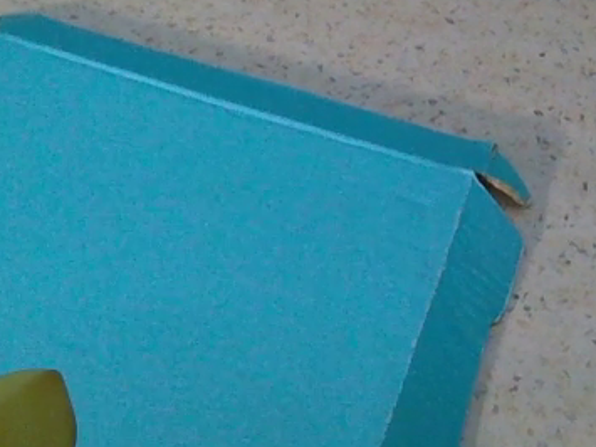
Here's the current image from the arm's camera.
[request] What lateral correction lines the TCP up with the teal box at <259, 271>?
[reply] left: 38 mm
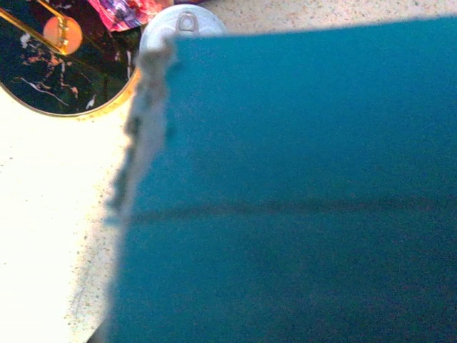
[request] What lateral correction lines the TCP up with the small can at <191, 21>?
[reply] left: 35 mm
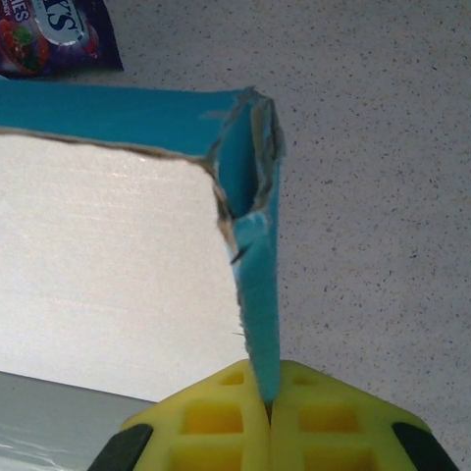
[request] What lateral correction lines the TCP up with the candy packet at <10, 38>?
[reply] left: 210 mm
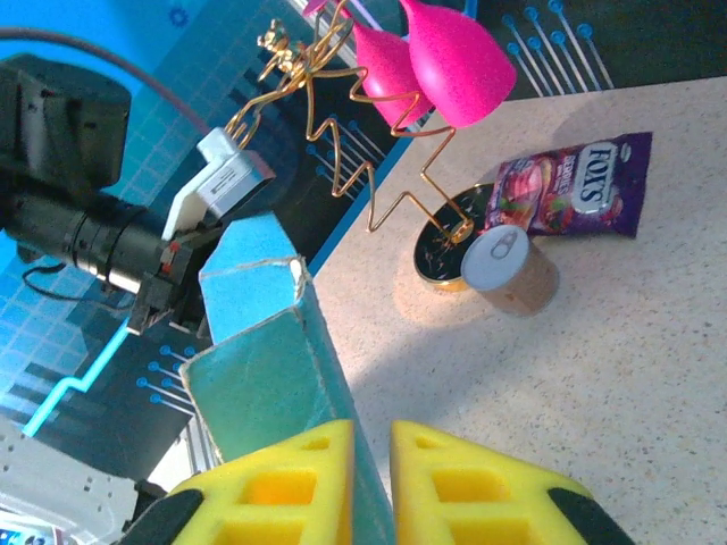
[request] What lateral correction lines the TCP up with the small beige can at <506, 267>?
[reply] right: 131 mm
